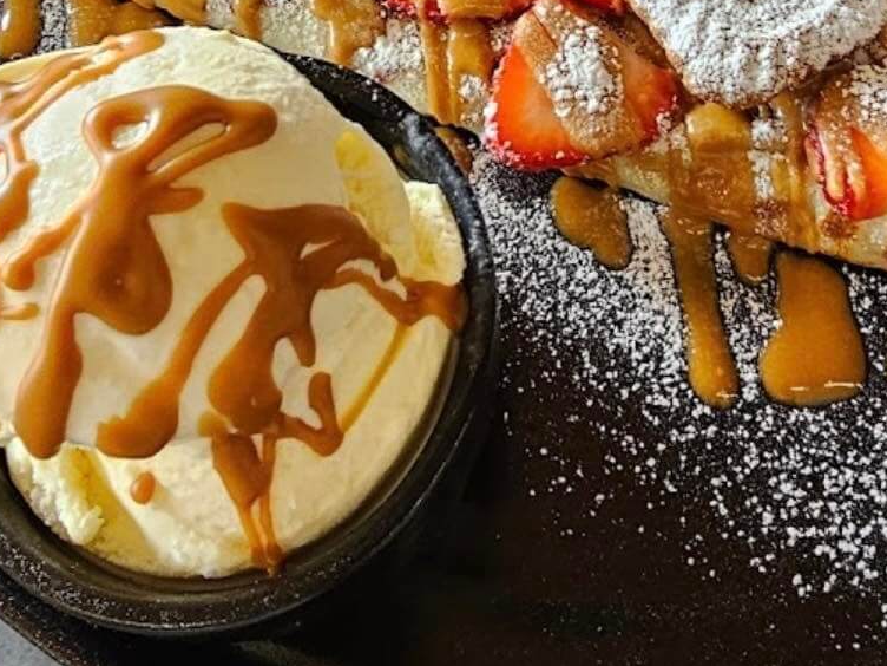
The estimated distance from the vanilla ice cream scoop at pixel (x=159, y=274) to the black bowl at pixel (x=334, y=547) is 2 inches.
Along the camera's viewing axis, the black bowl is 14 inches out.
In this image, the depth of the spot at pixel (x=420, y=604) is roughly 15 inches.
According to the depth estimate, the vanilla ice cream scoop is 13 inches from the camera.
